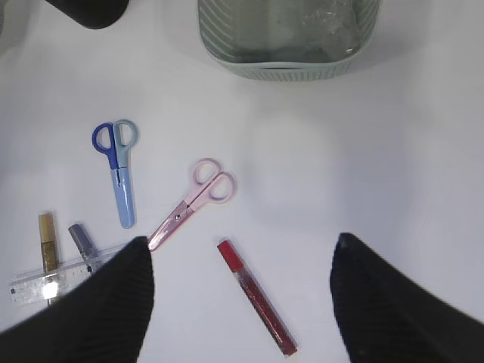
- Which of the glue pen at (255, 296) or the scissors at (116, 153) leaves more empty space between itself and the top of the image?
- the glue pen
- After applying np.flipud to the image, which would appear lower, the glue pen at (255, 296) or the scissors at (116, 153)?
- the scissors
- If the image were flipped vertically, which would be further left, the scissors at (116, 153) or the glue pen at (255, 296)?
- the scissors
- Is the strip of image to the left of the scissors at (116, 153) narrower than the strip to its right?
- yes
